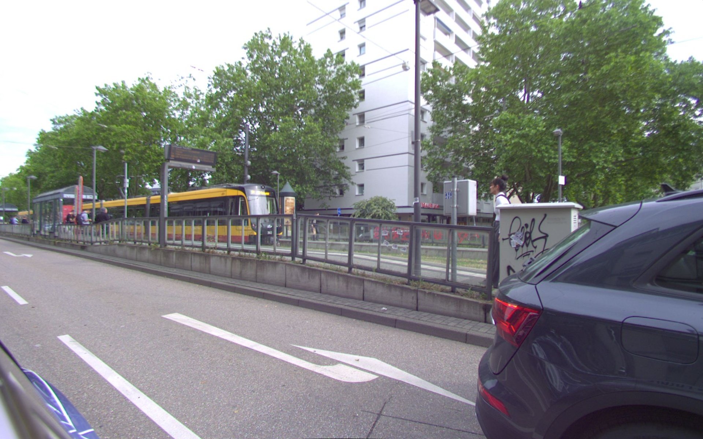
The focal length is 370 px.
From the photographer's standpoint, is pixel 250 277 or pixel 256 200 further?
pixel 256 200

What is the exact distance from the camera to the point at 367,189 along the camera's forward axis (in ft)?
140

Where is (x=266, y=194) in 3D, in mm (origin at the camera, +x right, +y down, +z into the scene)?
(-4238, -1240, 19560)

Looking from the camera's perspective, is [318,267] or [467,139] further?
[467,139]

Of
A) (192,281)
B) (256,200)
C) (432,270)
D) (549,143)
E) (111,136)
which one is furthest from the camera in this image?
(111,136)

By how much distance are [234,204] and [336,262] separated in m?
14.2

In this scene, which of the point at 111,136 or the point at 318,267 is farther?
the point at 111,136

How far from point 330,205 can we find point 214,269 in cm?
3793

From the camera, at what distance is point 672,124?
92.3 ft

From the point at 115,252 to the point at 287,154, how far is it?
22.8 metres

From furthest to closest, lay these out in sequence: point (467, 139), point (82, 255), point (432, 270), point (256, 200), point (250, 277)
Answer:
1. point (467, 139)
2. point (256, 200)
3. point (82, 255)
4. point (250, 277)
5. point (432, 270)

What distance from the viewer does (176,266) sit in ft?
34.2

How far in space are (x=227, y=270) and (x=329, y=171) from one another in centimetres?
3198

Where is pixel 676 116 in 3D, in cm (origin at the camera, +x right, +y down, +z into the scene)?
(2491, -745, 2759)

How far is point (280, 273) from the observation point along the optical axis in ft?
24.0

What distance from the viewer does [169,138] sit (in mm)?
49444

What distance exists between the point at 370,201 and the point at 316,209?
1518cm

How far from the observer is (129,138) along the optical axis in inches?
1505

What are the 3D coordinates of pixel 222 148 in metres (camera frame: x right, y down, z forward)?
(-11.88, -6.51, 35.03)

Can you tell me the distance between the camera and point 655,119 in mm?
26934

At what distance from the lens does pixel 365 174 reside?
4311 centimetres

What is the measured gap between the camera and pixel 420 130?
224 inches

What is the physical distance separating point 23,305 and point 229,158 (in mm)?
32016
